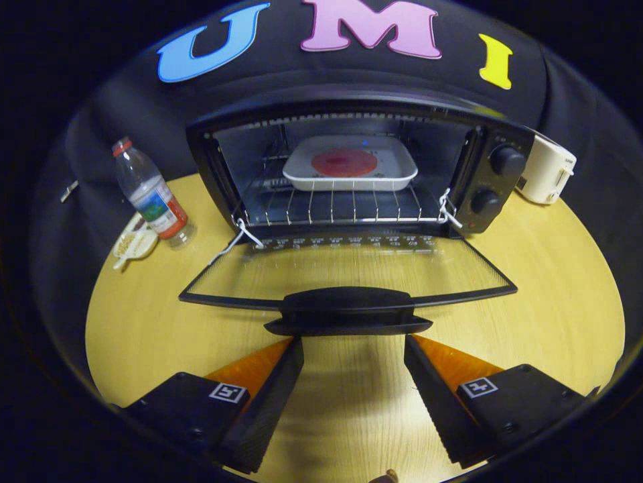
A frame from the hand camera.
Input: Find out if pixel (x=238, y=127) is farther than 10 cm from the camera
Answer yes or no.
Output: Yes
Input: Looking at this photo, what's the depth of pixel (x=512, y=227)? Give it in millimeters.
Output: 259 mm
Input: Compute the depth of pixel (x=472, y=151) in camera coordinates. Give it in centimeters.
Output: 15.6 cm
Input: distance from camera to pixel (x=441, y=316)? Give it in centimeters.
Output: 19.6 cm
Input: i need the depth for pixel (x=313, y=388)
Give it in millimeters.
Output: 167 mm
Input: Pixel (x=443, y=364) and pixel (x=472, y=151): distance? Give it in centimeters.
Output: 20.6 cm
